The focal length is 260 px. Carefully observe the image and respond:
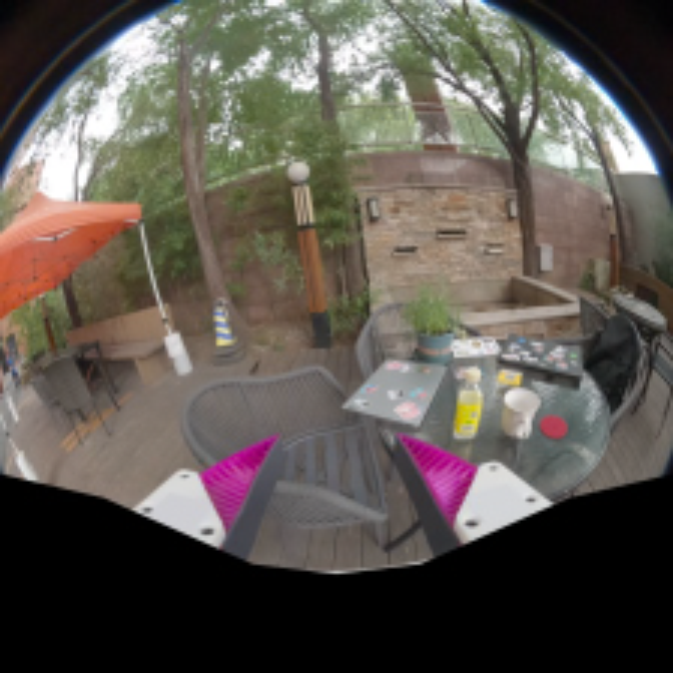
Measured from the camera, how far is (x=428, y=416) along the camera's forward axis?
0.64m

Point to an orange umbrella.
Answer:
(61,247)

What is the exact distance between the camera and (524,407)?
0.49m

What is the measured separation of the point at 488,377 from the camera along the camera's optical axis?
0.75 m

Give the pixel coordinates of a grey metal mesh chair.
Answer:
[286, 422]

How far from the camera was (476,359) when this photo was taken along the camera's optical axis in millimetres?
872

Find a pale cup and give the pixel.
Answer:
(521,410)

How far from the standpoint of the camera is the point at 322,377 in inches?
42.41

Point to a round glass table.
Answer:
[533,464]

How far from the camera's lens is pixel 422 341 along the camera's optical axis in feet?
2.86

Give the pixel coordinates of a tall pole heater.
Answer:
[310, 241]

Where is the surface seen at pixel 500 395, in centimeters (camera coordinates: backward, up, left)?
(-65.0, -17.6, -47.6)

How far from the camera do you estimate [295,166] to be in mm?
2186

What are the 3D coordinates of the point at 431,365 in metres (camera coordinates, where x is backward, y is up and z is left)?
(-0.838, -0.100, -0.311)

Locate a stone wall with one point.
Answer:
[437,217]

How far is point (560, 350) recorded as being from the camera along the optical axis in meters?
0.74
